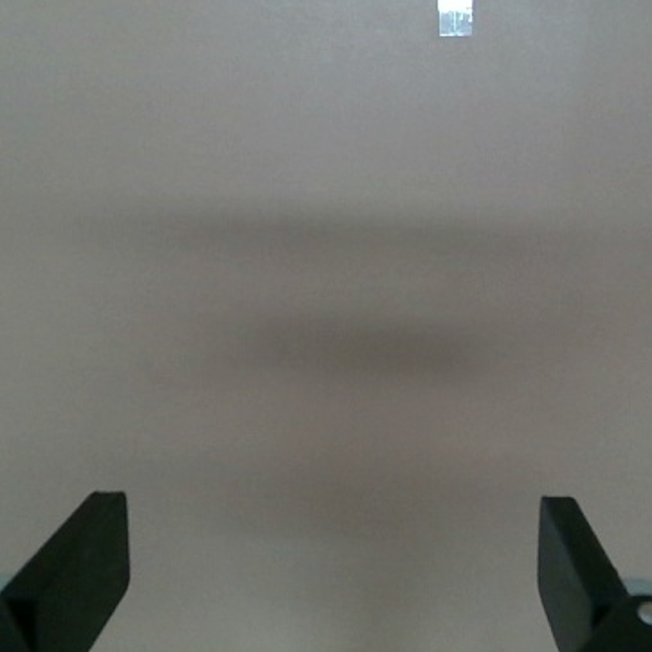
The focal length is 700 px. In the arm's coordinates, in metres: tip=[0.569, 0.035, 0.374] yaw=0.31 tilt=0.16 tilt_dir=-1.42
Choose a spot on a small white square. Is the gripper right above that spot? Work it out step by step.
Small white square: pixel (456, 4)
Going straight down, the gripper lands at: (378, 205)
Gap right in the picture ≈ 0.059 m
Gap up in the picture ≈ 0.147 m
Picture right, in the arm's axes = (cos(yaw), sin(yaw)) = (cos(0.31), sin(0.31)) = (0.952, 0.305)
Picture up, in the arm's axes = (-sin(yaw), cos(yaw)) = (-0.305, 0.952)
Move = gap right × picture right + gap up × picture up = 0.059 × (0.952, 0.305) + 0.147 × (-0.305, 0.952) = (0.011, 0.158) m
Goal = tip + move = (0.569, 0.035) + (0.011, 0.158) = (0.580, 0.193) m
Length of the move = √(0.011² + 0.158²) = 0.158 m
Lined up (within 0.02 m)? 0.158 ≥ 0.02, so no
